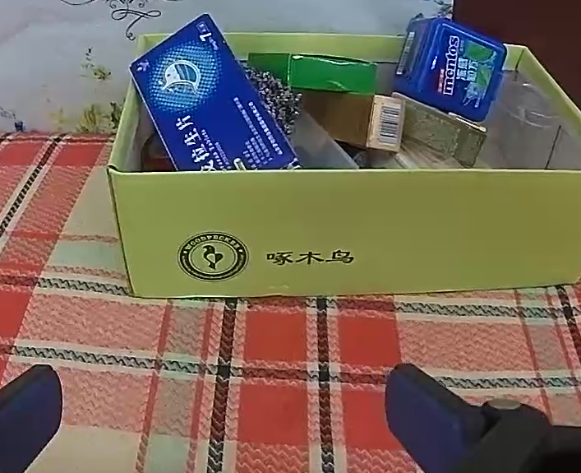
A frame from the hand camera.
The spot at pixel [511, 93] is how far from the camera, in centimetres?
Close to 43.4 cm.
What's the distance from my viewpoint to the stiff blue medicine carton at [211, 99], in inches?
I'd estimate 12.3 in.
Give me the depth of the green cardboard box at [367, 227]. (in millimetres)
It's 308 mm away.
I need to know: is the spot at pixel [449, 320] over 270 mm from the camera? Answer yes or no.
yes
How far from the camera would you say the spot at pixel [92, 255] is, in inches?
13.9 in.
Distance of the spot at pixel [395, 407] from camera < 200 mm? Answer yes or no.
yes
